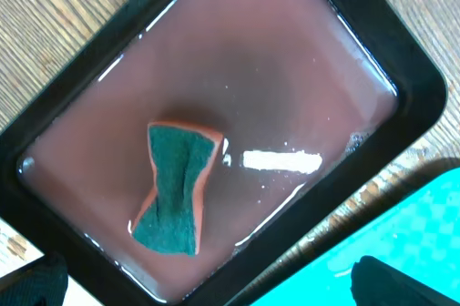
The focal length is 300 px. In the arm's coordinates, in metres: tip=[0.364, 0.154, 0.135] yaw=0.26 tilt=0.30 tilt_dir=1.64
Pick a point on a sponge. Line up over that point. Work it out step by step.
Sponge: at (175, 186)
Where the gripper would land: (200, 186)
Gap right in the picture ≈ -0.017 m
Gap up in the picture ≈ 0.001 m
Picture right, in the arm's axes = (cos(yaw), sin(yaw)) = (cos(0.26), sin(0.26)) = (0.966, 0.257)
Picture up, in the arm's axes = (-sin(yaw), cos(yaw)) = (-0.257, 0.966)
Move = gap right × picture right + gap up × picture up = -0.017 × (0.966, 0.257) + 0.001 × (-0.257, 0.966) = (-0.017, -0.003) m
New position = tip + move = (0.364, 0.154) + (-0.017, -0.003) = (0.347, 0.151) m
Length of the move = √((-0.017)² + (-0.003)²) = 0.017 m
Lined up before moving (within 0.02 m)? 0.017 < 0.02, so yes
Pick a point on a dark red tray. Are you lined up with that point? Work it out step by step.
Dark red tray: at (56, 137)
Where the gripper would land: (200, 186)
Gap right in the picture ≈ -0.107 m
Gap up in the picture ≈ 0.033 m
Picture right, in the arm's axes = (cos(yaw), sin(yaw)) = (cos(0.26), sin(0.26)) = (0.966, 0.257)
Picture up, in the arm's axes = (-sin(yaw), cos(yaw)) = (-0.257, 0.966)
Move = gap right × picture right + gap up × picture up = -0.107 × (0.966, 0.257) + 0.033 × (-0.257, 0.966) = (-0.112, 0.004) m
New position = tip + move = (0.364, 0.154) + (-0.112, 0.004) = (0.252, 0.158) m
Length of the move = √((-0.112)² + 0.004²) = 0.112 m
Lined up (within 0.02 m)? 0.112 ≥ 0.02, so no
